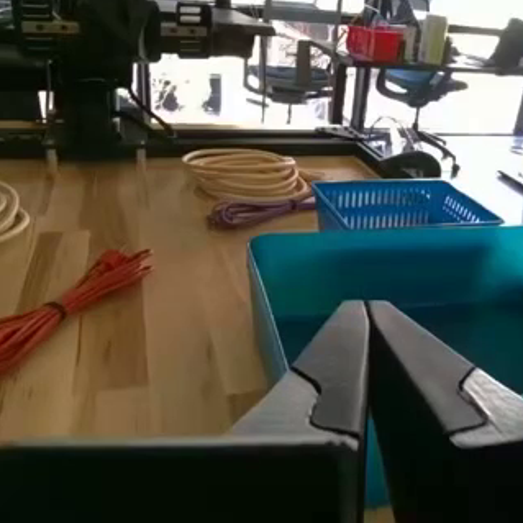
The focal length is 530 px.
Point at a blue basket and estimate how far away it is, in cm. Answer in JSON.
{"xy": [361, 204], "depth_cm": 53.3}
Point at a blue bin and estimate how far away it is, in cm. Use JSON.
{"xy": [510, 294], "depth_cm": 42.0}
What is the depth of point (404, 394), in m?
0.075
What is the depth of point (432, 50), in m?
2.418
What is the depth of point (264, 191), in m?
0.598
